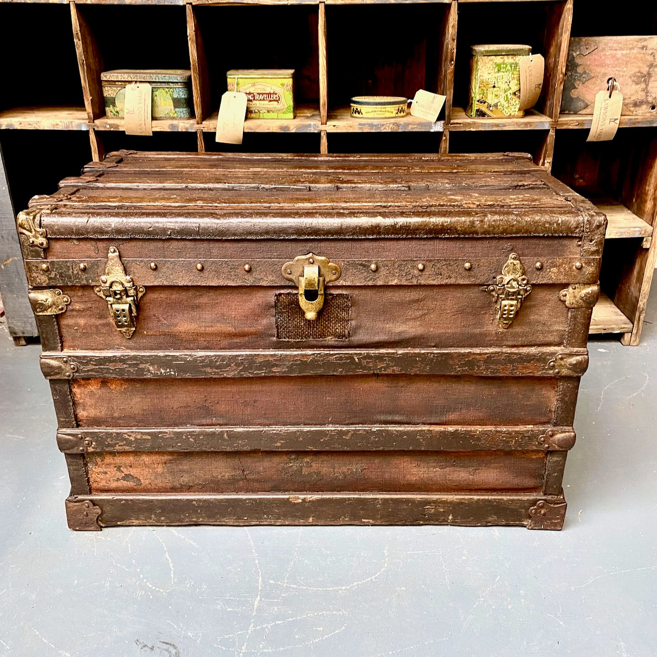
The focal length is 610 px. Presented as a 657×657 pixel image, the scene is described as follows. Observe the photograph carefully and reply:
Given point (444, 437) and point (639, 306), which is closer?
point (444, 437)

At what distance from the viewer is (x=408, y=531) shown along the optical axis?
68.7 inches

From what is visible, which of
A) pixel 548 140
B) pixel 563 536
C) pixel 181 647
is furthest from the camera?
pixel 548 140

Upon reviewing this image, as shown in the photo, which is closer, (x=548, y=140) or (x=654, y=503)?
(x=654, y=503)

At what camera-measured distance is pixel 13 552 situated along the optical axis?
1.67m

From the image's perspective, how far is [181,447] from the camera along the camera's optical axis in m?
1.66

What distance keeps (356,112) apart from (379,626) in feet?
6.03

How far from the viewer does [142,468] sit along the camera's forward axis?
1.70 metres

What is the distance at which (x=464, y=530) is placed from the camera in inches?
69.1

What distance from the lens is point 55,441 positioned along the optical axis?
84.3 inches

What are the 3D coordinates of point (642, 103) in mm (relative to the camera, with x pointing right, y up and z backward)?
(1244, 892, -2434)

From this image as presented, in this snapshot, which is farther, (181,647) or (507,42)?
(507,42)

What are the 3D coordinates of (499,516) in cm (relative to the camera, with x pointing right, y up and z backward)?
(49, -54, -175)

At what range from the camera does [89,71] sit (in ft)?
7.69

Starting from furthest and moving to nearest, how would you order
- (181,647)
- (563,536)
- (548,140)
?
(548,140), (563,536), (181,647)

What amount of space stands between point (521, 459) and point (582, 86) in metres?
1.57

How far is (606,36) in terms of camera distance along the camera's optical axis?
2.45 metres

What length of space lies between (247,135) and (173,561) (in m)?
1.94

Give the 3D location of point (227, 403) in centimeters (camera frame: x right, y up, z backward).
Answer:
(-27, -20, -163)

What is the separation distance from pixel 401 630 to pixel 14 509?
118 cm

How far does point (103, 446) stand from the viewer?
1650 mm

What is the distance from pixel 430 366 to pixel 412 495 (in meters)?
0.40

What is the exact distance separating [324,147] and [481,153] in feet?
2.01
